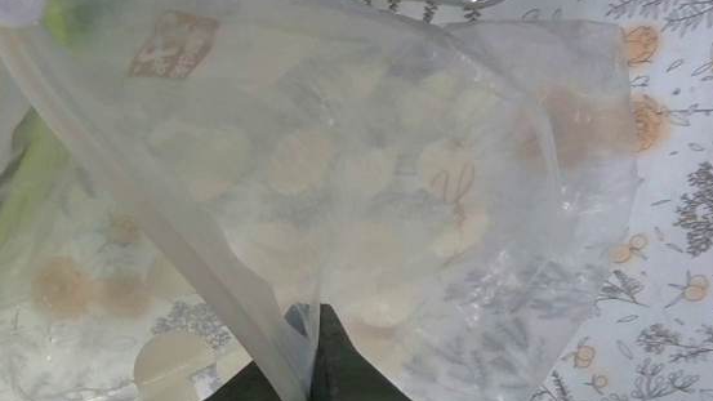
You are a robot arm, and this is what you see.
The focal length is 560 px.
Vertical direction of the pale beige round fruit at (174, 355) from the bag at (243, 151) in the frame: down
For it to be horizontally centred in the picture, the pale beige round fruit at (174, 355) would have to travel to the right.
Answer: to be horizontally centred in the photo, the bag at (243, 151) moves right.
